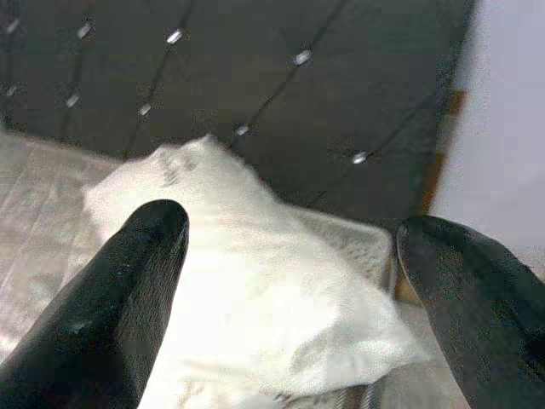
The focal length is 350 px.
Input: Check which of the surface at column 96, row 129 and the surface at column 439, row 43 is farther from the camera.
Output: The surface at column 96, row 129.
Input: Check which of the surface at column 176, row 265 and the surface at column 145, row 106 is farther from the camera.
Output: The surface at column 145, row 106.
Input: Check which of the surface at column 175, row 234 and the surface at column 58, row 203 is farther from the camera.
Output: The surface at column 58, row 203.
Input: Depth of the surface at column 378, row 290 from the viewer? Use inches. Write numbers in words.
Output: Eighteen inches.
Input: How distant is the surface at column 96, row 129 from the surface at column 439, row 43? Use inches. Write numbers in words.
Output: Thirty-two inches.
